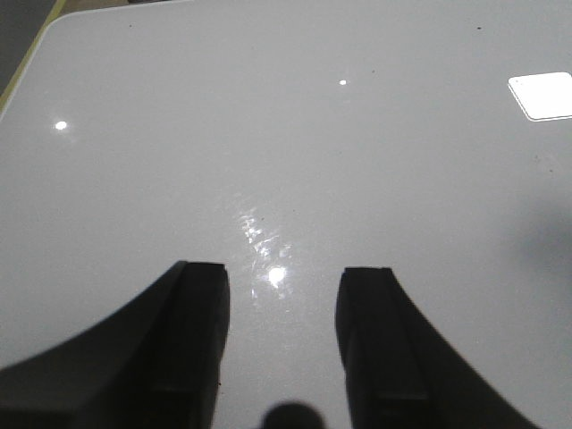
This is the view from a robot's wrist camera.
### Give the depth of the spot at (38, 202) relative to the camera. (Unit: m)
Around 0.459 m.

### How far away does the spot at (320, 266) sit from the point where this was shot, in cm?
Around 37.6 cm.

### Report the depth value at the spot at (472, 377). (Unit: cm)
Around 7.7 cm.

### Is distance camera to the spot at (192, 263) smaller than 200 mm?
Yep.

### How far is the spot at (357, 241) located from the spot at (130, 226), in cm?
Around 21.7 cm.

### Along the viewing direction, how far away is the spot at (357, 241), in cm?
Around 38.9 cm.

